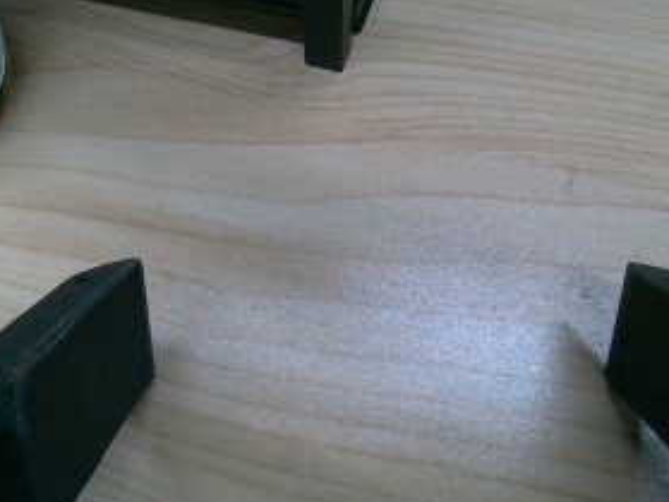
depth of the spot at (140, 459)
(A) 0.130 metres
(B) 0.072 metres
(A)

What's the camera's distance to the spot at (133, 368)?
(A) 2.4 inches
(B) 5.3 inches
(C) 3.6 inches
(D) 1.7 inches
(C)

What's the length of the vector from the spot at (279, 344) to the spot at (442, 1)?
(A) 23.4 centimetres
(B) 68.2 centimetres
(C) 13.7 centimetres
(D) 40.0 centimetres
(C)

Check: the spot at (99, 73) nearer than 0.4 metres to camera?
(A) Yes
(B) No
(A)

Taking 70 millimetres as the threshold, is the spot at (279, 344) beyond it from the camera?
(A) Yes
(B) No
(A)

